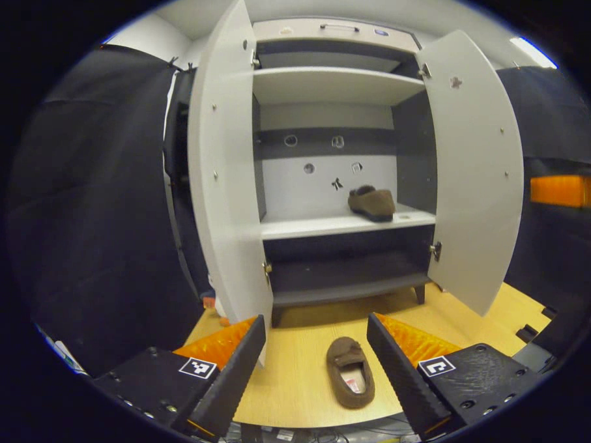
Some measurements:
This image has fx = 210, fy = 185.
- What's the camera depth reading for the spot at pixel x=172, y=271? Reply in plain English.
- Looks like 95.4 centimeters.
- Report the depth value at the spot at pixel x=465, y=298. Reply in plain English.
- It's roughly 33.5 centimeters from the lens.
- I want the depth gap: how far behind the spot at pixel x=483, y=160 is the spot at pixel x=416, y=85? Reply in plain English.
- It's 13.3 centimeters farther away.
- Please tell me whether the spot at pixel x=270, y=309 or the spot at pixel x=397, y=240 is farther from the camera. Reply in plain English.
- The spot at pixel x=397, y=240, it's more distant.
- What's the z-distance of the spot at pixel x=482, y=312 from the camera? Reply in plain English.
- Approximately 26.7 centimeters.
